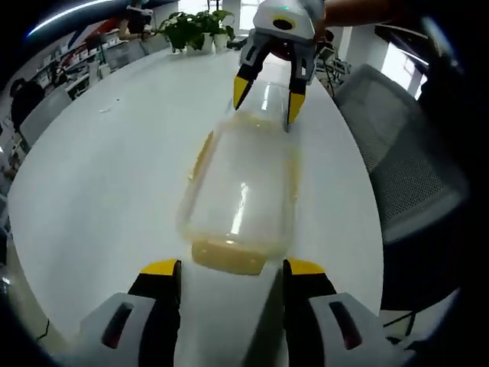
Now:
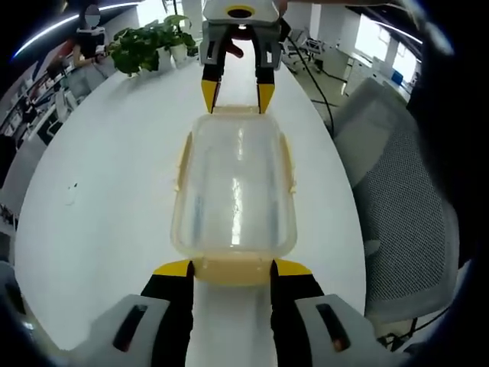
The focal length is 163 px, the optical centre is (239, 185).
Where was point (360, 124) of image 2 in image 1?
[357, 93]
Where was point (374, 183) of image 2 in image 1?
[369, 129]
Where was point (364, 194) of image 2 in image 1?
[361, 137]
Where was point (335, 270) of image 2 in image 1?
[339, 164]
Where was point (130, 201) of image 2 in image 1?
[171, 102]
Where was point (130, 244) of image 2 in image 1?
[161, 120]
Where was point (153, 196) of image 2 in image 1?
[192, 99]
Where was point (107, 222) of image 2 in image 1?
[143, 113]
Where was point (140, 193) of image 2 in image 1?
[182, 98]
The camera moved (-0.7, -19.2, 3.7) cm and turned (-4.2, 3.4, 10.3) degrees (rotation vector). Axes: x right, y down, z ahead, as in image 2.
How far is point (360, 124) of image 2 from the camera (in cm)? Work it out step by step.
Same point in image 1: (357, 93)
Lens distortion: too large to triangulate
Depth ≈ 25.6 cm
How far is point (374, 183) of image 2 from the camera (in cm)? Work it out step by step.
Same point in image 1: (369, 129)
Lens distortion: too large to triangulate
Depth ≈ 23.0 cm
